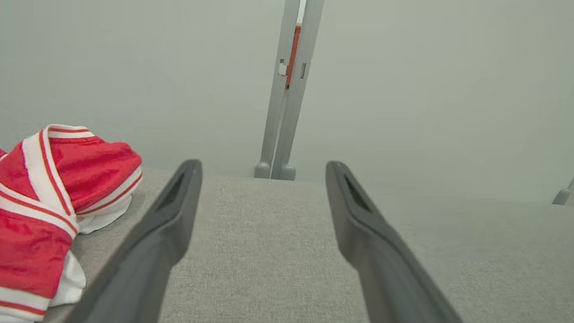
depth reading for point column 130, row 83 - 64.8cm
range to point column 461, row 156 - 91.2cm
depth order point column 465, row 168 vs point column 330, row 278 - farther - point column 465, row 168
